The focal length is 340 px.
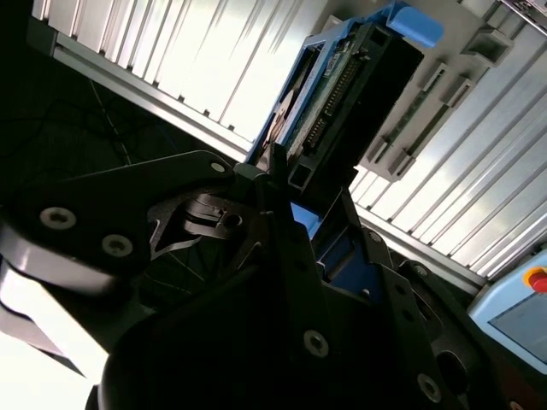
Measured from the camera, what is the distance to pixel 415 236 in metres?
0.525

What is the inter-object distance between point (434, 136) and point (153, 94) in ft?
1.273

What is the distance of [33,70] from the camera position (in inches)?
50.61

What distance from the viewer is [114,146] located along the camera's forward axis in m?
1.390

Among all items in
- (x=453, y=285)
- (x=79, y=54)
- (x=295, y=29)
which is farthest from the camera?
(x=453, y=285)

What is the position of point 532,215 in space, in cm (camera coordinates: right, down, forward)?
(37.7, 1.8, 48.6)

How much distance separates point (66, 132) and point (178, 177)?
5.092 feet

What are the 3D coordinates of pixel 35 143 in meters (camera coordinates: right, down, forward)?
(-1.002, -0.255, 1.416)

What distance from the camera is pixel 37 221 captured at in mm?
66

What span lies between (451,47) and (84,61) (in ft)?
1.554

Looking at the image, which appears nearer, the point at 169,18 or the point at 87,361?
the point at 87,361

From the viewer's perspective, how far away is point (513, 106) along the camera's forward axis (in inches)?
16.75

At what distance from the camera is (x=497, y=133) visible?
0.442 m

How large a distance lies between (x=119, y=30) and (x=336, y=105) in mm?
422

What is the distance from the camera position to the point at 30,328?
0.252ft

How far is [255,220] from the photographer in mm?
104

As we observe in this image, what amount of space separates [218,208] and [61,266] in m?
0.052

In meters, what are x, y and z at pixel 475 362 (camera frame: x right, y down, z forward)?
(0.056, 0.044, 0.092)

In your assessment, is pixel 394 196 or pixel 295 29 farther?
pixel 394 196

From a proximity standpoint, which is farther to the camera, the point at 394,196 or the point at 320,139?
the point at 394,196

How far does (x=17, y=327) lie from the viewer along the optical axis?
0.255 ft

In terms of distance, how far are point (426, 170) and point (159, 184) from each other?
18.06 inches

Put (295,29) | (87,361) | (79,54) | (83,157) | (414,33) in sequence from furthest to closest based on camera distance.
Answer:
(83,157) > (79,54) > (295,29) > (414,33) > (87,361)
